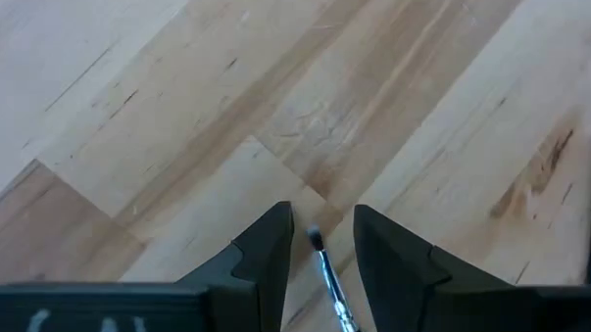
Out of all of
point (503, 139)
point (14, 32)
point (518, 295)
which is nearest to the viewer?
point (518, 295)

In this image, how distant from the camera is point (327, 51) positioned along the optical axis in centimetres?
10.2

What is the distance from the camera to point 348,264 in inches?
4.15

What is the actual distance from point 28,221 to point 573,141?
0.185 m

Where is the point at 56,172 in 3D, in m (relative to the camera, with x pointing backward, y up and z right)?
(-0.091, -0.002, -0.069)

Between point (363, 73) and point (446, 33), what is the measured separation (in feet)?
0.111

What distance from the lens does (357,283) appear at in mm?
106

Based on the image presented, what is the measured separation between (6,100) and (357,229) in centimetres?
10.8

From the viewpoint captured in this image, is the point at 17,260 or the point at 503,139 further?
the point at 503,139

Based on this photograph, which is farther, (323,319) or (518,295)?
(323,319)

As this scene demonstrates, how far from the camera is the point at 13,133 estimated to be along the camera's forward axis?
8.9 centimetres

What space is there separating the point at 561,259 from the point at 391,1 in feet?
0.376

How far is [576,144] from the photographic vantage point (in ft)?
0.388

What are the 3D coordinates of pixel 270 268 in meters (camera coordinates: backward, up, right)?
(-0.068, -0.022, -0.005)

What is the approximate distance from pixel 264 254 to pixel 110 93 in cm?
6.6

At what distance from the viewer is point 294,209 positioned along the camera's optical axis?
0.102 metres

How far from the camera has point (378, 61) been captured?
0.344 ft

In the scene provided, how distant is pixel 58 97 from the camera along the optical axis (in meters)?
0.090

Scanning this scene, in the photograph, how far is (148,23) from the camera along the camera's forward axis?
0.093 metres

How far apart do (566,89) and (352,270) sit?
10.5cm

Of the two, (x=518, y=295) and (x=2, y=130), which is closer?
(x=518, y=295)

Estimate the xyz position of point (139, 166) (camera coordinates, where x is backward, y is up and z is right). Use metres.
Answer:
(-0.094, 0.000, -0.046)

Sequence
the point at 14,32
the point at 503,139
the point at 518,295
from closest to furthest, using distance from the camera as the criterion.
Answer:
the point at 518,295
the point at 14,32
the point at 503,139
